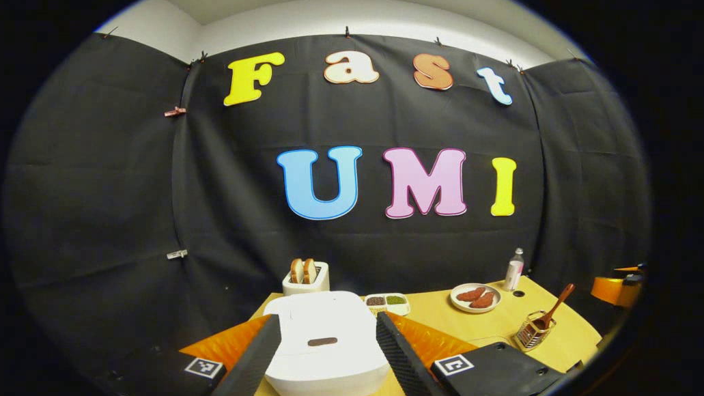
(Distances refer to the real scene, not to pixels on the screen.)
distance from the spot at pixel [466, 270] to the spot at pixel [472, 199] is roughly 34.1 cm
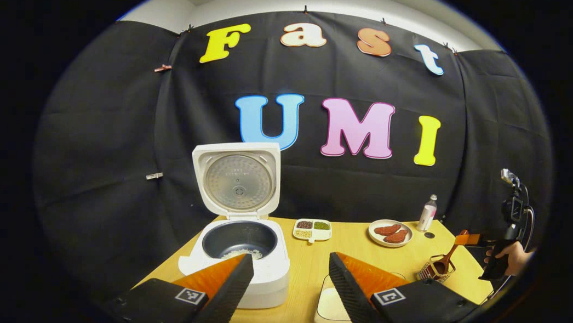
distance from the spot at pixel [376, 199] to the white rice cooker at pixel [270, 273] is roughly 70.2 cm
